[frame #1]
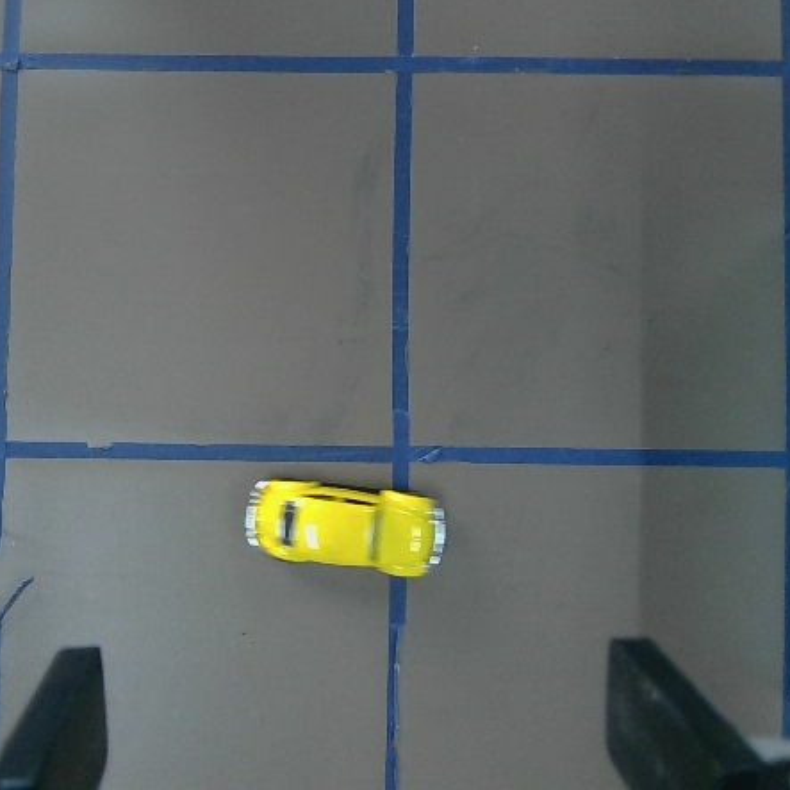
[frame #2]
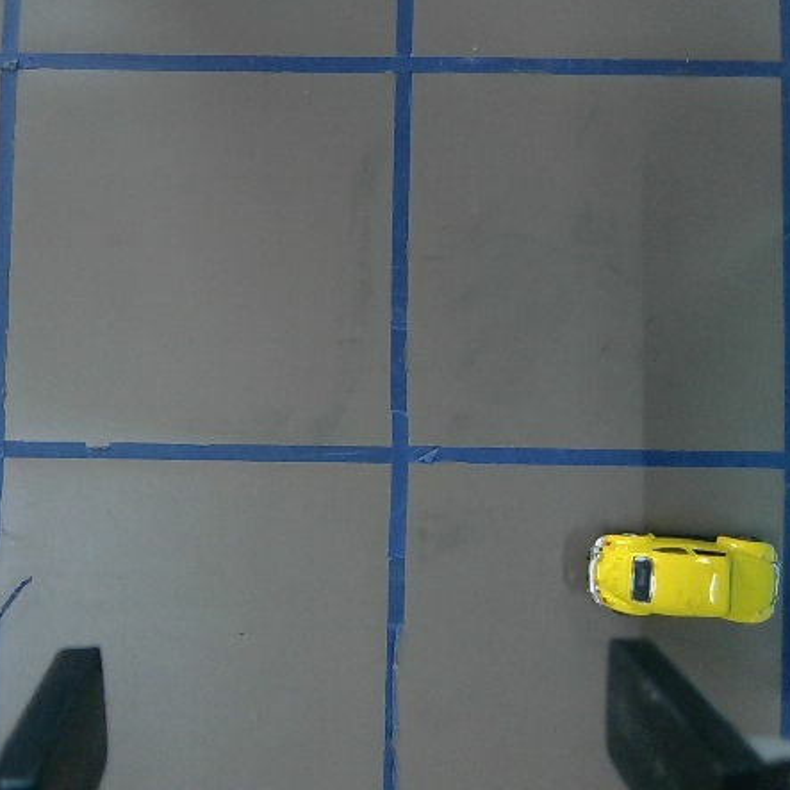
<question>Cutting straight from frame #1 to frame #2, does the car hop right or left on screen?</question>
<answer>right</answer>
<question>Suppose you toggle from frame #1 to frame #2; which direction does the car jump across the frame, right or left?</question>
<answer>right</answer>
